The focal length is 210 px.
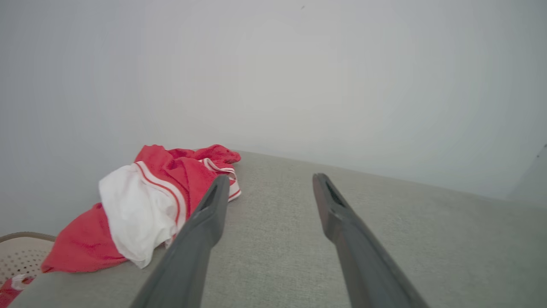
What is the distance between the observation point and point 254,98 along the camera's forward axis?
603mm

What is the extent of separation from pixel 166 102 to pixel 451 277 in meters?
0.738

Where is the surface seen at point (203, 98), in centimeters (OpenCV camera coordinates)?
(-20.6, -15.0, 62.4)

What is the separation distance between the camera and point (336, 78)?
1.802 ft

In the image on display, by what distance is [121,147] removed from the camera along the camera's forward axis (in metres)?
0.693

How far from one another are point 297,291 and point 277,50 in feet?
1.698

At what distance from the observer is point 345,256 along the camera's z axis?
0.221 feet

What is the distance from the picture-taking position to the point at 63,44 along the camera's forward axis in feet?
1.787

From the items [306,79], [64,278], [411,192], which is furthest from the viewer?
[306,79]

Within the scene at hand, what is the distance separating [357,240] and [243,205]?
286 millimetres

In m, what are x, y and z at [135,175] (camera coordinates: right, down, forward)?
(-0.188, 0.037, 0.284)

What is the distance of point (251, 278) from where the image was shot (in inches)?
9.26

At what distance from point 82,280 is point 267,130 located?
0.504 metres

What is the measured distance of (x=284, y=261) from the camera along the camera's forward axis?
25.4 centimetres

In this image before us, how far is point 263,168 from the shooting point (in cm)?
45.0

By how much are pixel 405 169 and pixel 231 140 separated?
0.548 metres

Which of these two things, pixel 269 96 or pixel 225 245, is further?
pixel 269 96

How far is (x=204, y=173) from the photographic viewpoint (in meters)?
0.291

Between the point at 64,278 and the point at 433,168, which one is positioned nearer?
the point at 64,278

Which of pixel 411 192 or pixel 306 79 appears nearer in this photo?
pixel 411 192

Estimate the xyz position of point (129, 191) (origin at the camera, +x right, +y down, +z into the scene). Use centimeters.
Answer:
(-17.9, 5.3, 25.8)

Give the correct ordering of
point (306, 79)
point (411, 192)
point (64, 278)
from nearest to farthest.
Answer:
point (64, 278), point (411, 192), point (306, 79)

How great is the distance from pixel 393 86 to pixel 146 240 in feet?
2.017
